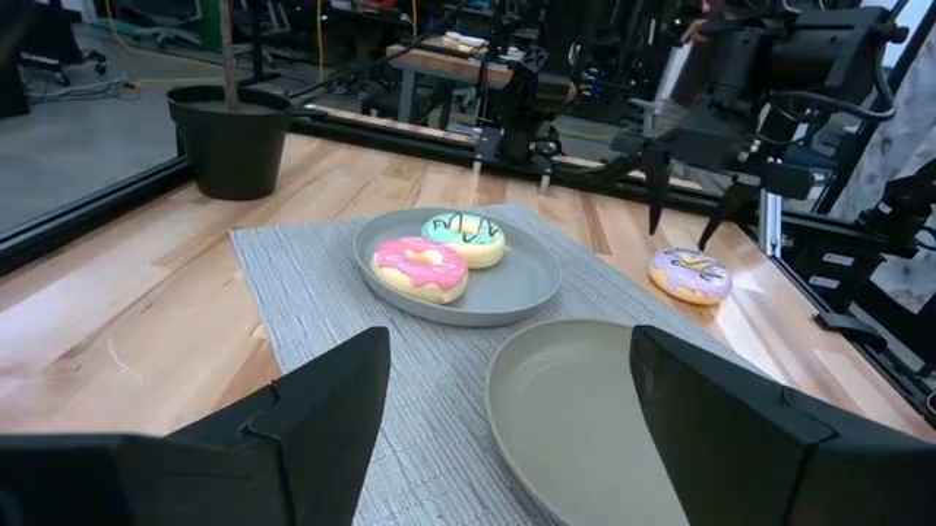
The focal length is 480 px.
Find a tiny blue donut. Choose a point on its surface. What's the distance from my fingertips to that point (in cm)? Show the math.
Where the fingertips would meet: at (515, 349), depth ≈ 11.0 cm
Tiny blue donut: at (462, 231), depth ≈ 45.8 cm
Ahead = object depth - fingertip depth = 45.8 - 11.0 = 34.8 cm
Right of the fingertips ≈ -1.9 cm
Down from the fingertips ≈ -5.3 cm
Distance = √(ahead² + right² + down²) = √(34.8² + (-1.9)² + (-5.3)²) = 35.3 cm
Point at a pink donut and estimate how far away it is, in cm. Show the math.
Location: (417, 265)
Edges: (374, 252), (466, 283)
Size in pixels = √((466 - 374)² + (283 - 252)²) = 97 px
Physical size ≈ 8.1 cm
Distance from the camera = focal length × physical size / size in pixels = 480 × 8.1 / 97 = 40.1 cm
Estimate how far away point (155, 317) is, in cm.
33.0
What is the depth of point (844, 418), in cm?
6.3
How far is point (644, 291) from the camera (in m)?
0.489
